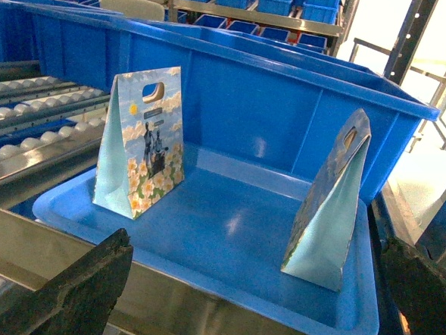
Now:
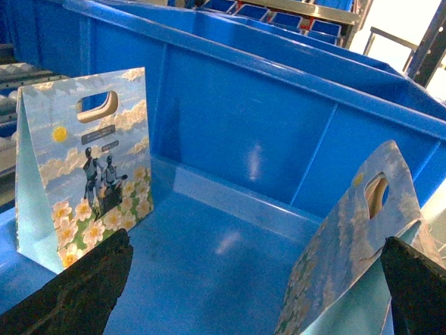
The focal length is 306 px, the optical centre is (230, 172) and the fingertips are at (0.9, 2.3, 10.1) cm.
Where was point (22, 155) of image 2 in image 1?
[111, 122]
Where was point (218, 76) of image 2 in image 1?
[230, 74]
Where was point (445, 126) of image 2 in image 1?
[402, 102]
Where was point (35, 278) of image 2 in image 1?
[106, 221]
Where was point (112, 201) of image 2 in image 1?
[158, 166]
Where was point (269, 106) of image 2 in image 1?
[270, 94]
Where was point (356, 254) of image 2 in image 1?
[340, 172]
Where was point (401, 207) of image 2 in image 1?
[361, 134]
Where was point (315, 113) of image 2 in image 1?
[306, 98]
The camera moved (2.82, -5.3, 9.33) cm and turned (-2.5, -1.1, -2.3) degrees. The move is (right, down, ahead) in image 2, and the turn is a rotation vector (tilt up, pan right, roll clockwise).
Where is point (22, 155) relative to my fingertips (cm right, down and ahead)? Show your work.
Match in image 1: (111, 122)
Lens distortion: small
With the camera's turn undone = (111, 122) rotated by (2.5, 1.1, 2.3) degrees = (119, 104)
Shift in x = 119 − 22 = 97 px
Pixels from centre = 119 − 230 = -111 px
Depth = (focal length × move right − pixels from centre × move ahead) / shift = (306 × 2.82 − (-111) × 9.33) / 97 = (862.92 − (-1035.63)) / 97 = 1898.55 / 97 = 19.6 cm
Right of the camera = (x − centre x) × depth / focal length = (22 − 230) × 19.6 / 306 = -13.3 cm
Down from the camera = (y − centre y) × depth / focal length = (155 − 172) × 19.6 / 306 = -1.1 cm
From the fingertips = (right, down, depth) − fingertips = (-13.3, -1.1, 19.6) − (0.9, 2.3, 10.1) = (-14.2, -3.4, 9.5) cm
Is that point where the fingertips would close? no
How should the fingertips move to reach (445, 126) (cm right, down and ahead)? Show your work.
Match in image 1: (402, 102)
Lens distortion: small
With the camera's turn undone = (402, 102) rotated by (2.5, 1.1, 2.3) degrees = (415, 94)
Shift in y = 94 − 126 = -32 px
Pixels from centre = 94 − 172 = -78 px
Depth = (focal length × move down − pixels from centre × move ahead) / shift = (306 × (-5.3) − (-78) × 9.33) / (-32) = (-1621.8 − (-727.74)) / (-32) = -894.06 / (-32) = 27.9 cm
Right of the camera = (x − centre x) × depth / focal length = (445 − 230) × 27.9 / 306 = 19.6 cm
Down from the camera = (y − centre y) × depth / focal length = (126 − 172) × 27.9 / 306 = -4.2 cm
From the fingertips = (right, down, depth) − fingertips = (19.6, -4.2, 27.9) − (0.9, 2.3, 10.1) = (18.7, -6.5, 17.8) cm
Is that point where the fingertips would close? no
